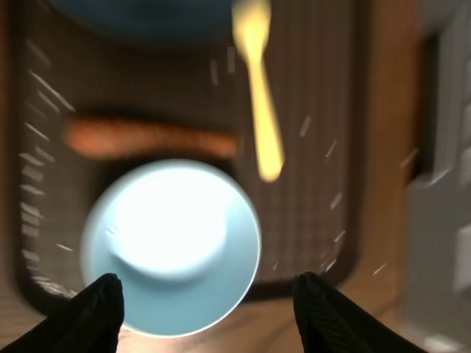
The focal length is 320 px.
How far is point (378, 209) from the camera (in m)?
0.32
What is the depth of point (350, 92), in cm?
30.0
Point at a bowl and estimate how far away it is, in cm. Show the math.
Position in the image: (171, 236)
Endpoints: (114, 182), (232, 309)
Apparent span = sqrt((232 - 114)^2 + (309 - 182)^2) = 173 px
Real span ≈ 13.6 cm
Depth = focal length * real span / apparent span = 320 * 13.6 / 173 = 25.2 cm
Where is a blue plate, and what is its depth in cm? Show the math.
Position in the image: (174, 307)
Endpoints: (113, 183), (232, 308)
Apparent span = sqrt((232 - 113)^2 + (308 - 183)^2) = 173 px
Real span ≈ 13.5 cm
Depth = focal length * real span / apparent span = 320 * 13.5 / 173 = 25.0 cm
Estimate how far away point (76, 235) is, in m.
0.24
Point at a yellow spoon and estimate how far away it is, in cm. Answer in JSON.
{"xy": [247, 18], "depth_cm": 26.2}
